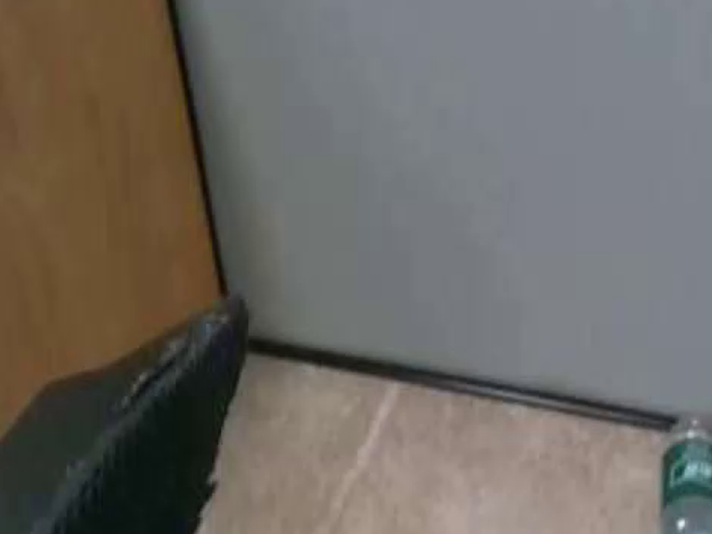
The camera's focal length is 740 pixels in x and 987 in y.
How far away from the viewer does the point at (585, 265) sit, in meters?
It's about 0.641 meters away.
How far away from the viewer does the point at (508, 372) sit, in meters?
It's about 0.725 meters away.
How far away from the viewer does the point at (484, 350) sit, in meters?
It's about 0.729 meters away.
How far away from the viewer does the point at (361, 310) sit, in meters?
It's about 0.779 meters away.
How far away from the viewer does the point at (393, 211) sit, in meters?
It's about 0.711 meters away.
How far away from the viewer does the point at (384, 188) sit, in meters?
It's about 0.706 meters away.
